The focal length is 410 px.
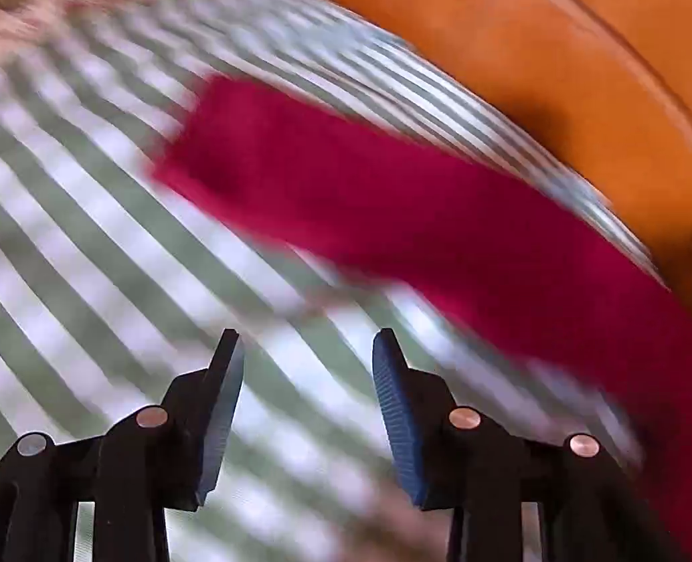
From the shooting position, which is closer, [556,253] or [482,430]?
[482,430]

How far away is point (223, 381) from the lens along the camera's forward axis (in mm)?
91

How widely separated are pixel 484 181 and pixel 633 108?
0.231m

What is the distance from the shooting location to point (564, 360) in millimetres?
231

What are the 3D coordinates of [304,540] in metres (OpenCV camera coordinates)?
(-0.013, 0.100, 0.134)

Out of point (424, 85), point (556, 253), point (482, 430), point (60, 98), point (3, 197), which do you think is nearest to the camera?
point (482, 430)

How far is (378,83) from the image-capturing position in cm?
31.0

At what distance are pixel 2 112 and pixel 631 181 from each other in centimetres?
54.9

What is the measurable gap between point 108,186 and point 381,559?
201 mm

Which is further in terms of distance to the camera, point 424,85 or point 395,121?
point 424,85

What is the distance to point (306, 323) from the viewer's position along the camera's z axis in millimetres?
175

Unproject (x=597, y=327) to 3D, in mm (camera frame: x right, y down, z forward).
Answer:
(182, 38, 256)

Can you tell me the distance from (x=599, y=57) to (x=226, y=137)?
360mm

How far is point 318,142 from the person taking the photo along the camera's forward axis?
0.727 ft

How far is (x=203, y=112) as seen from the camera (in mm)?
201

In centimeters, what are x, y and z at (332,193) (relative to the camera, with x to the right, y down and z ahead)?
(-0.6, -4.5, 20.9)

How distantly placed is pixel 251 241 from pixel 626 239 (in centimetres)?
42.0

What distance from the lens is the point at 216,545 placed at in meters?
0.120

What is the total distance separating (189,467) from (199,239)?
0.120 m

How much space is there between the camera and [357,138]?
237mm

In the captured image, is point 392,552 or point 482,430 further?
point 392,552

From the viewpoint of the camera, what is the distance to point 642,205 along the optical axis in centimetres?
37.8

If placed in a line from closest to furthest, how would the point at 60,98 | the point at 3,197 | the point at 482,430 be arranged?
the point at 482,430 < the point at 3,197 < the point at 60,98
